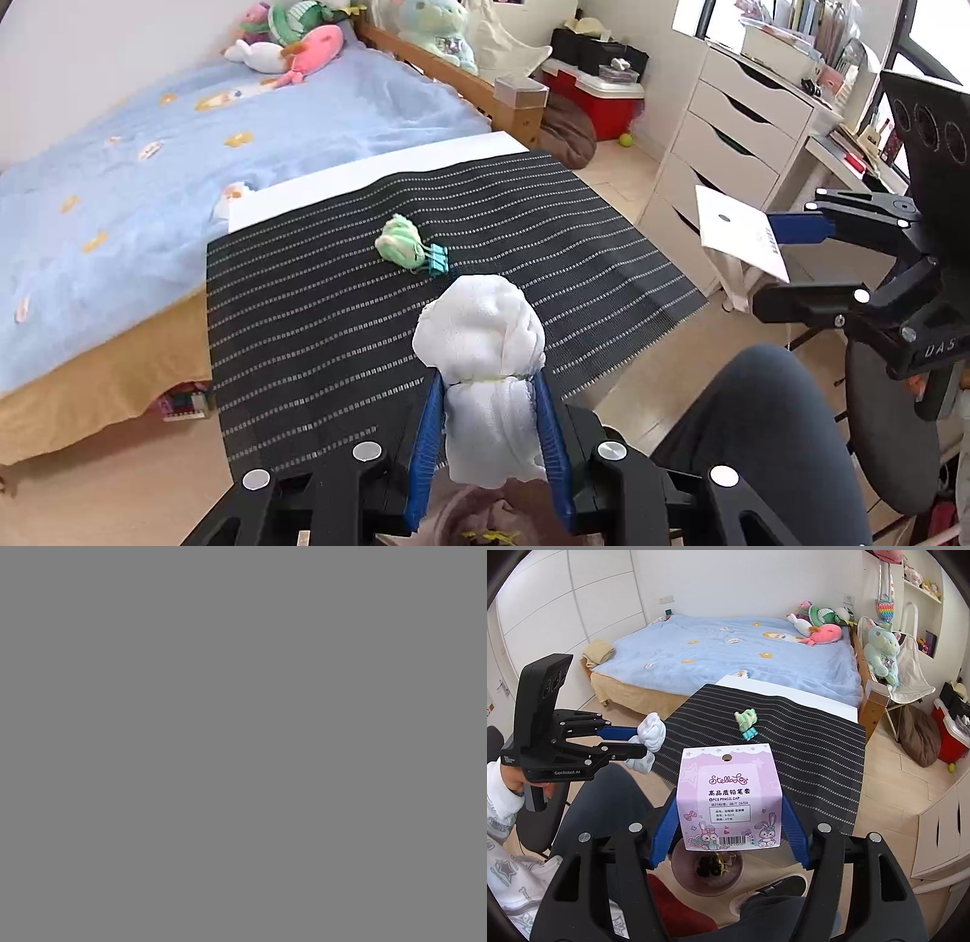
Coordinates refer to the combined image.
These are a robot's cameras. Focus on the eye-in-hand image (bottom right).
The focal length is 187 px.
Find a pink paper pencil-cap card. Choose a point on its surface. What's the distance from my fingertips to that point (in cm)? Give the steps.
Where the fingertips would meet: at (730, 796), depth ≈ 12.9 cm
Pink paper pencil-cap card: at (728, 796), depth ≈ 10.4 cm
Forward = object depth − fingertip depth = 10.4 − 12.9 = -2.5 cm
Right of the fingertips ≈ -0.1 cm
Down from the fingertips ≈ -0.7 cm
Total distance = √(forward² + right² + down²) = √((-2.5)² + (-0.1)² + (-0.7)²) = 2.6 cm
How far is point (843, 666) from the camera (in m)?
0.601
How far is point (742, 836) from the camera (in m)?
0.107
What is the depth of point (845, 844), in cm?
6.0
